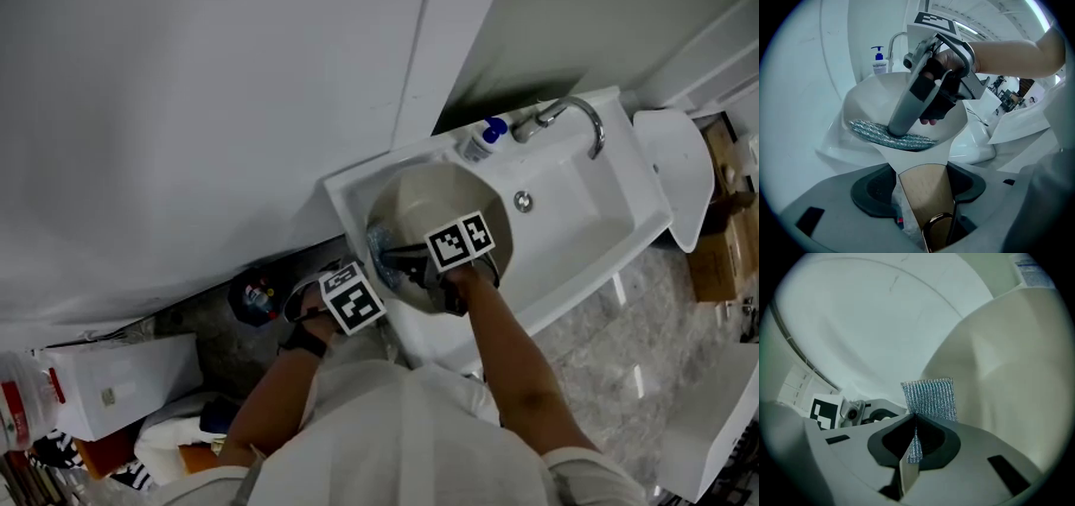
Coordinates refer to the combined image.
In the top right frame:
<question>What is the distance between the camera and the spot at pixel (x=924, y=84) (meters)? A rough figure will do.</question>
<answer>Around 0.07 m.</answer>
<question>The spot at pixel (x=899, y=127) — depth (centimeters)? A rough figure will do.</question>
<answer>Around 9 cm.</answer>
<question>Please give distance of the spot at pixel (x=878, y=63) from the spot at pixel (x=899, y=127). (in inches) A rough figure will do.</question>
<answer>Around 13 in.</answer>
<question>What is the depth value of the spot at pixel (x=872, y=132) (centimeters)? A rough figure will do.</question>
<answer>Around 8 cm.</answer>
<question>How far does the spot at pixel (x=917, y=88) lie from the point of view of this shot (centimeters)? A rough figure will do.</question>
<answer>Around 7 cm.</answer>
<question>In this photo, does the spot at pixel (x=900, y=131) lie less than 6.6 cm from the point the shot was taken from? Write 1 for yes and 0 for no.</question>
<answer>0</answer>
